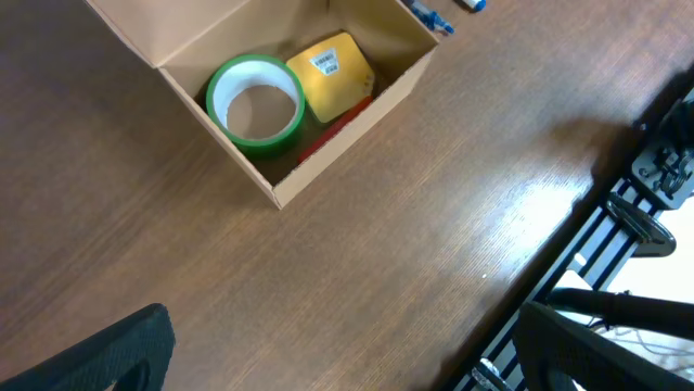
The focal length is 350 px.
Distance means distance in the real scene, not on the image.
Operator: distance the spot at pixel 523,202 and the spot at pixel 536,328
Robot: 339 millimeters
Operator: From this vantage point, how far off is the spot at pixel 517,256?
Robot: 379 millimeters
Operator: Depth estimate for the spot at pixel 211,225, please.
Robot: 350 millimeters
Operator: Tell me the distance between the camera and the spot at pixel 414,98.
Robot: 396 millimeters
Operator: Could you estimate how far the spot at pixel 523,202 is from the camera?
Robot: 390 millimeters
